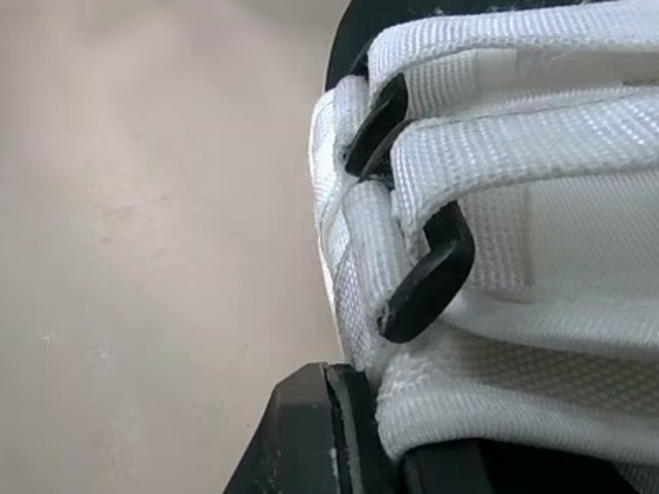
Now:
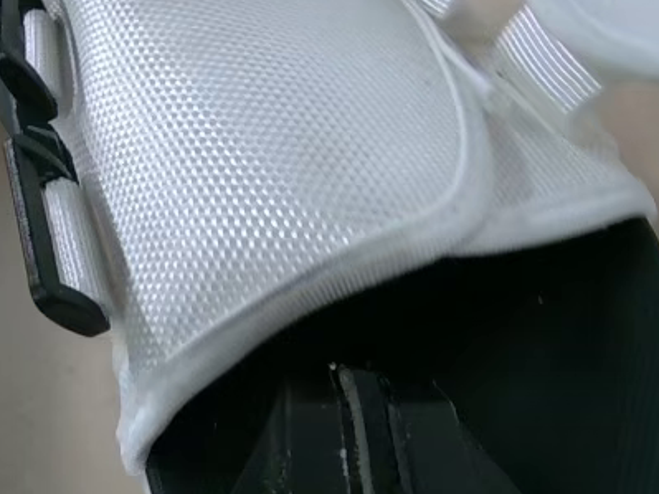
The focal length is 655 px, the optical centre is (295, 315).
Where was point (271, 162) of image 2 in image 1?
out of view
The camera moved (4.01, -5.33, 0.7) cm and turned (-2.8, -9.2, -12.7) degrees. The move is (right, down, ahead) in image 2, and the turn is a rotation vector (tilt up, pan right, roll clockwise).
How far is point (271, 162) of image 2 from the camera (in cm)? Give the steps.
In image 1: out of view, so can't triangulate
Estimated depth ≈ 8.8 cm
